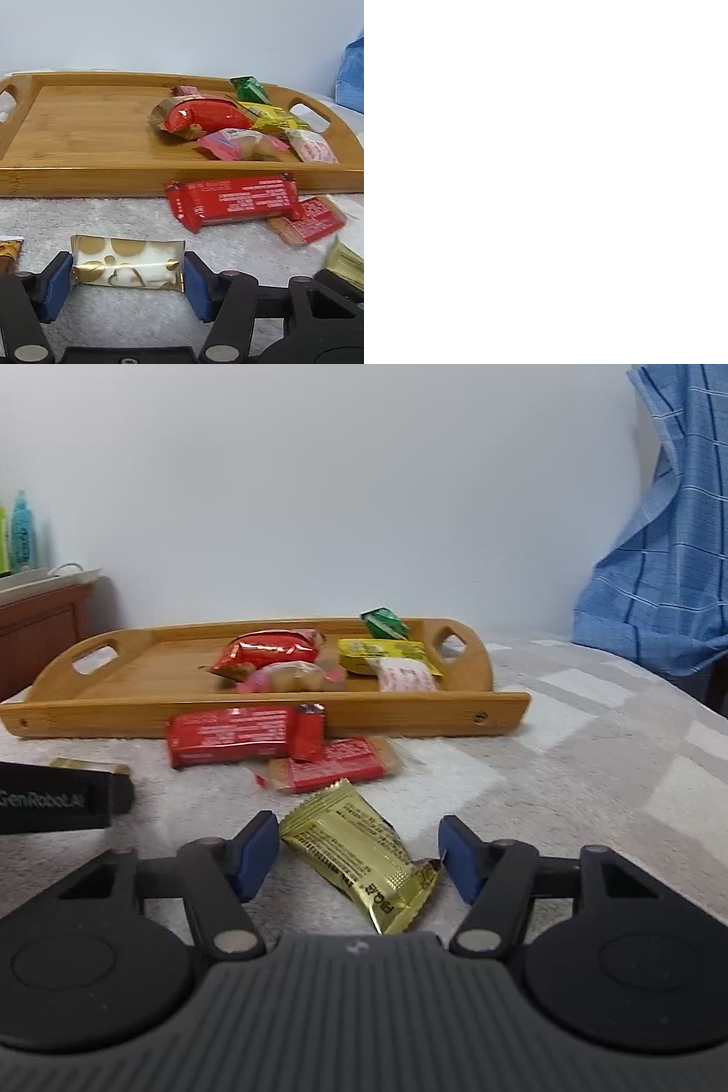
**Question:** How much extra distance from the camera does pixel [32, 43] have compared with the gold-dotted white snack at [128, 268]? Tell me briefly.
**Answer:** 16.7 inches, approximately.

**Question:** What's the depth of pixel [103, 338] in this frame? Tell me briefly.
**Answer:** Estimated at 5.3 inches.

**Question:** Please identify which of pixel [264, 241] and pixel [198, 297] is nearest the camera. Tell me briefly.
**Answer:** pixel [198, 297]

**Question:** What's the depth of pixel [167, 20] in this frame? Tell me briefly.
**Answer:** About 23.8 inches.

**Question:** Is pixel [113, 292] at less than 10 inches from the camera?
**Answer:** Yes.

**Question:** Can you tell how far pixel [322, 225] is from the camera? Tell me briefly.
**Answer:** 8.4 inches or so.

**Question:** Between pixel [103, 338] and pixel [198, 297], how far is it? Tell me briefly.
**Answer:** Straight line: 2.1 inches.

